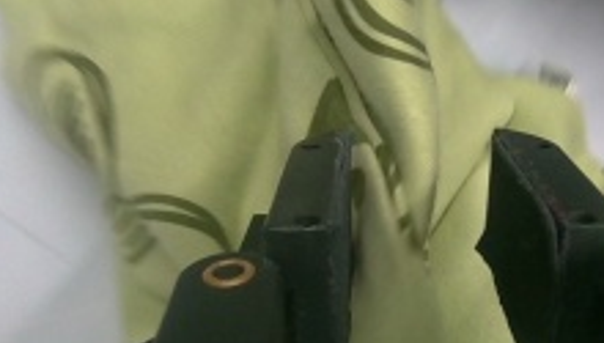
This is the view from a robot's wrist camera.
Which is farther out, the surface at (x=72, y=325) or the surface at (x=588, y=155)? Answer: surface at (x=588, y=155)
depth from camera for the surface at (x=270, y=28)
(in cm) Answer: 17.0
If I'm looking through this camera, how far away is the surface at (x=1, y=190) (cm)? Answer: 16.7
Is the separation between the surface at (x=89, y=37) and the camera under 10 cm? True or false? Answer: False.
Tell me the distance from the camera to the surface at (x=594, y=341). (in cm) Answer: 7.9
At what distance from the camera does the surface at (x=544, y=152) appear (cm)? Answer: 10.0
